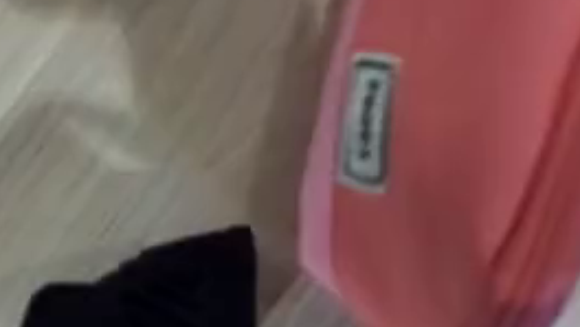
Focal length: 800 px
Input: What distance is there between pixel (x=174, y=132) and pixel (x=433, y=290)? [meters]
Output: About 0.098 m
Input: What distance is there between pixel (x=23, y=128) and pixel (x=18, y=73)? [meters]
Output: About 0.016 m
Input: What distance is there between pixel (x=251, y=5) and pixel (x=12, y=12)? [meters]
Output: About 0.072 m
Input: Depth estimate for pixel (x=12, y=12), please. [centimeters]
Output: About 23.3 cm
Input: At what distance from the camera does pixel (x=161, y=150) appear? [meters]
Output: About 0.250 m
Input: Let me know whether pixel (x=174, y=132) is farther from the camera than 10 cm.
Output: Yes
